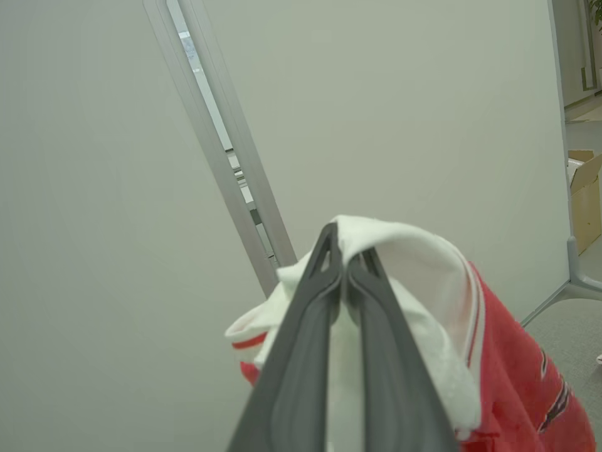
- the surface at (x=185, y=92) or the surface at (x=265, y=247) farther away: the surface at (x=265, y=247)
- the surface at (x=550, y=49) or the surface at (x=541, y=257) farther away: the surface at (x=541, y=257)
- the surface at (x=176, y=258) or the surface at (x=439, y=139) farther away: the surface at (x=439, y=139)
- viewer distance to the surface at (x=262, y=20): 52 centimeters
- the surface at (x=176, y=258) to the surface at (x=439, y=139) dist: 62 centimeters
